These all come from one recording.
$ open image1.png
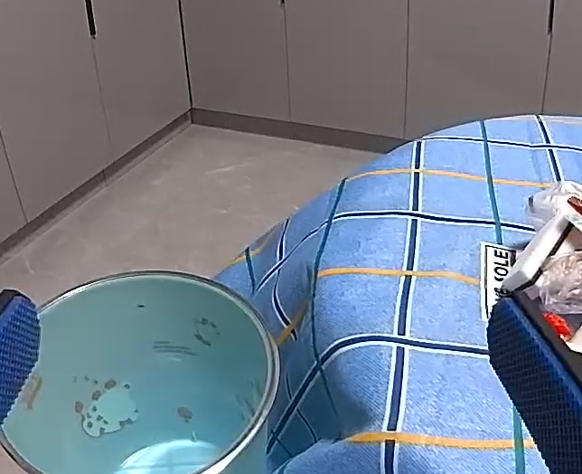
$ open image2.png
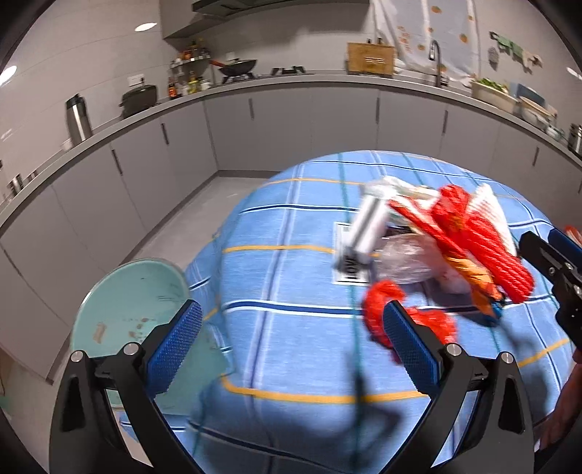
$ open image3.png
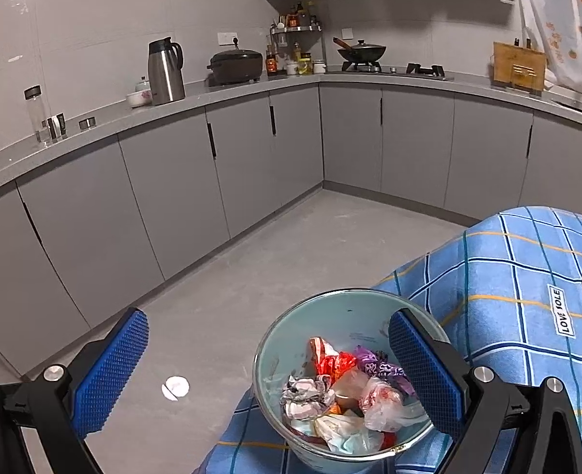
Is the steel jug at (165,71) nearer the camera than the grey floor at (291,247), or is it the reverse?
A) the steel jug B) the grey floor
A
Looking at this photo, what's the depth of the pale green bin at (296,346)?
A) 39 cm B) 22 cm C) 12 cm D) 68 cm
A
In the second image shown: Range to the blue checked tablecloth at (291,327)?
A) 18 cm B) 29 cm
A
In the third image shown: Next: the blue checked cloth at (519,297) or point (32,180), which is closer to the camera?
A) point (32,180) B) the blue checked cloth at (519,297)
B
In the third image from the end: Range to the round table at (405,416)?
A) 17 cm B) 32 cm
B
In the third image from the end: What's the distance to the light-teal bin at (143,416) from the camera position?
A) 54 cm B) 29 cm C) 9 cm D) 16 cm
A
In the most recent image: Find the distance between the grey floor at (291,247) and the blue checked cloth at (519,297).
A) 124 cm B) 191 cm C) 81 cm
A
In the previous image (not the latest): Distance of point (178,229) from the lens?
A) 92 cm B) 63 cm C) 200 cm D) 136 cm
D
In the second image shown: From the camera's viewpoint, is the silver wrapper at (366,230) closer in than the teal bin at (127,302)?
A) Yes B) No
A
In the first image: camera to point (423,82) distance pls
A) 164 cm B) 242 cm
A
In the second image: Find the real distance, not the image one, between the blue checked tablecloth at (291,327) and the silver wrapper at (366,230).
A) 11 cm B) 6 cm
A
